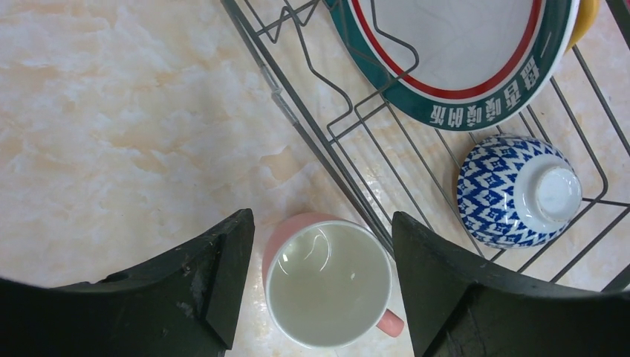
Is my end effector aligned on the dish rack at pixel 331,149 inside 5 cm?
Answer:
Nope
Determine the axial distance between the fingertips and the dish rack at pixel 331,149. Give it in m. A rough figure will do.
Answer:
0.13 m along the approach axis.
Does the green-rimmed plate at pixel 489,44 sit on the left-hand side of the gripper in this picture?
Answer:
Nope
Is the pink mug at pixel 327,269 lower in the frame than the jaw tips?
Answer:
Yep.
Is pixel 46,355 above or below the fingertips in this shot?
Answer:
In the shot, pixel 46,355 is below the fingertips.
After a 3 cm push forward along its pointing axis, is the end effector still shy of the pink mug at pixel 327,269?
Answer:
Yep
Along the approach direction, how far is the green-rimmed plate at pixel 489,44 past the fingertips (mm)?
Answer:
Roughly 126 mm.
